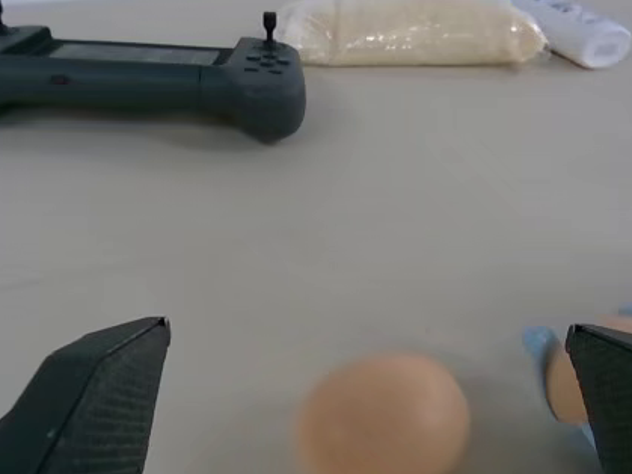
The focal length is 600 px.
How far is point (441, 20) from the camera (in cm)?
43.7
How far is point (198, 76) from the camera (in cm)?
33.9
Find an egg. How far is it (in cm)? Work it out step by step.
Pixel: (385, 423)
Opposite edges: (297, 449), (468, 406)
Size in the image = √((468 - 297)² + (449 - 406)²) = 176 px
True size ≈ 4.9 cm
Depth = focal length · true size / size in the image = 600 · 4.9 / 176 = 16.7 cm
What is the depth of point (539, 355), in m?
0.17
